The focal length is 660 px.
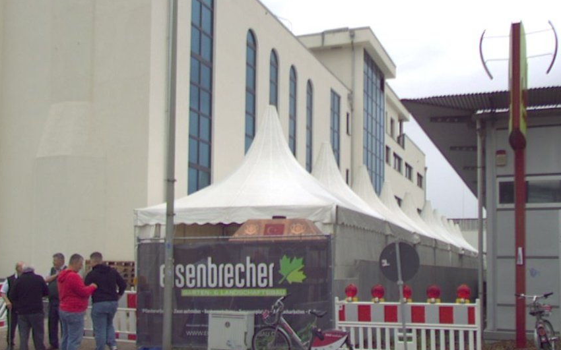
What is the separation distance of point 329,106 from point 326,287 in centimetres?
2570

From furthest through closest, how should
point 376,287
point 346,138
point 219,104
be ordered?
point 346,138 → point 219,104 → point 376,287

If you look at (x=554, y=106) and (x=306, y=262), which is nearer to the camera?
(x=306, y=262)

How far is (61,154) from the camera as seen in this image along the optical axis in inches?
732

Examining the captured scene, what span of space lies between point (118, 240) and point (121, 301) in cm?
778

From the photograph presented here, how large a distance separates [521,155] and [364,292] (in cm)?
440

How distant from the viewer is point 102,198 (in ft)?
61.5

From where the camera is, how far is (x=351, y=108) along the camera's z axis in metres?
39.9

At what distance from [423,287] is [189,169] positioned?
882 cm

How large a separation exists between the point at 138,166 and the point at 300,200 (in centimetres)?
578

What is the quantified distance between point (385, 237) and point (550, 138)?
18.9ft

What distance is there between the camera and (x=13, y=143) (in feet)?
66.5

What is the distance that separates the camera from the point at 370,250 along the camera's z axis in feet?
55.3

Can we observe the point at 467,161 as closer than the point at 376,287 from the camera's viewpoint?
No

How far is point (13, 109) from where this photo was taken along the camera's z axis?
20390 millimetres

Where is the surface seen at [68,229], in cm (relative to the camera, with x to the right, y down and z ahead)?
(-596, 147, 1828)

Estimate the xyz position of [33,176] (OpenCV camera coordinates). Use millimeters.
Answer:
(-7321, 66, 19268)

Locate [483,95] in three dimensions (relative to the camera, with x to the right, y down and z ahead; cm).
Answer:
(398, -149, 1333)

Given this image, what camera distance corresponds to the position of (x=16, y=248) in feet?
64.7

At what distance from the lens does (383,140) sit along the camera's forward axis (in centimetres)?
4554

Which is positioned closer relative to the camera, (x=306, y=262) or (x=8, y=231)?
(x=306, y=262)

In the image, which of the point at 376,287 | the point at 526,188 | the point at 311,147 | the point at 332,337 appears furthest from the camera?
the point at 311,147

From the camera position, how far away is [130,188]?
18510 mm
